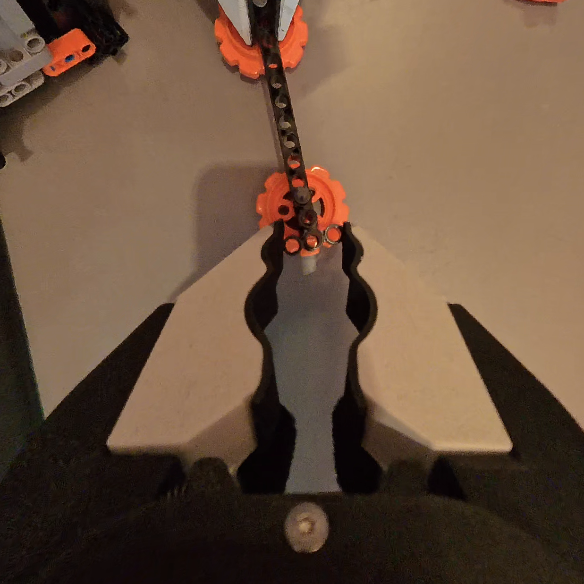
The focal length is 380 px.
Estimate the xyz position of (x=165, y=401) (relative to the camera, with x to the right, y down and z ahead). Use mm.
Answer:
(-23, 19, 73)

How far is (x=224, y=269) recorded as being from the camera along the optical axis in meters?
0.11

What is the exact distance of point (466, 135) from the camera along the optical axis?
0.548ft

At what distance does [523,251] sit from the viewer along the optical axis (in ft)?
0.55

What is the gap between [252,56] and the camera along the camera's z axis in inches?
6.33

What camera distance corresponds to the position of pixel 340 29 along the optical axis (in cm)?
16.9

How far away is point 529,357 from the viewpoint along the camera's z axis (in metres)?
0.17

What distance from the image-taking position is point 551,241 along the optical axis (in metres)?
0.17

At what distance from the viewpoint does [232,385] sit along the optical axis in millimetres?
75

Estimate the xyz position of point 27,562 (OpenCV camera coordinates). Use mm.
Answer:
(-34, 35, 54)

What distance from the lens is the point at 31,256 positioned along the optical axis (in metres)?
0.18

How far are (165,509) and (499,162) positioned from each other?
183 mm

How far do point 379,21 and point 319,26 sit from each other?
28mm

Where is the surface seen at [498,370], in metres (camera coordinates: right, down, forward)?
(0.042, 0.015, 0.076)
